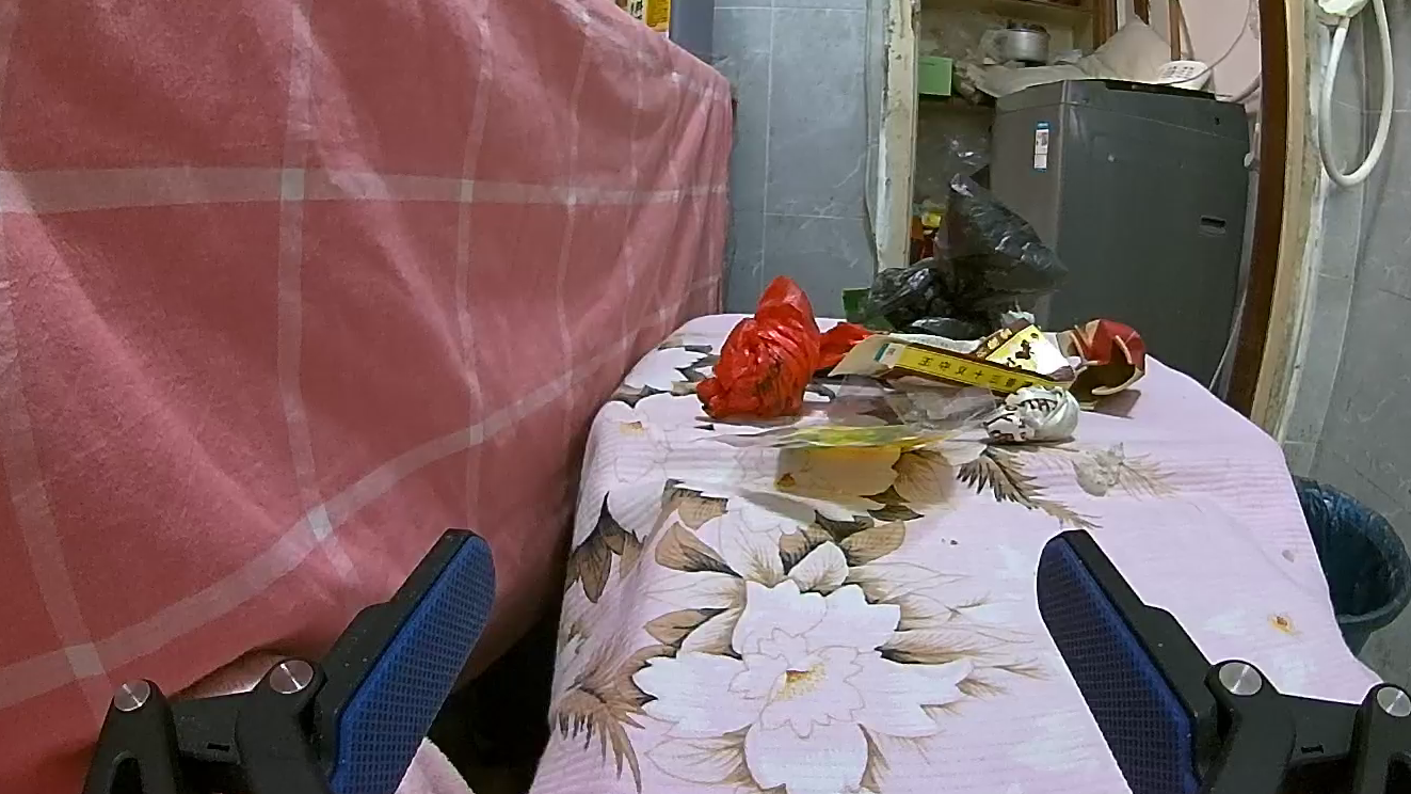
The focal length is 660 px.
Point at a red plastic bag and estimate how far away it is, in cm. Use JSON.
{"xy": [760, 366], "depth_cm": 35.8}
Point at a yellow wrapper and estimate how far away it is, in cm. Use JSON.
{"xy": [862, 438], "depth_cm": 32.0}
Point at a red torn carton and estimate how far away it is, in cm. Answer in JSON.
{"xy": [1107, 356], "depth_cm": 40.8}
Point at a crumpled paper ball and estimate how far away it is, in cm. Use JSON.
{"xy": [1032, 419], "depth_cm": 32.5}
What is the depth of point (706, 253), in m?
0.712
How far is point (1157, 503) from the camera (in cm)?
28.3
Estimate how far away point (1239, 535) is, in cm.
25.2
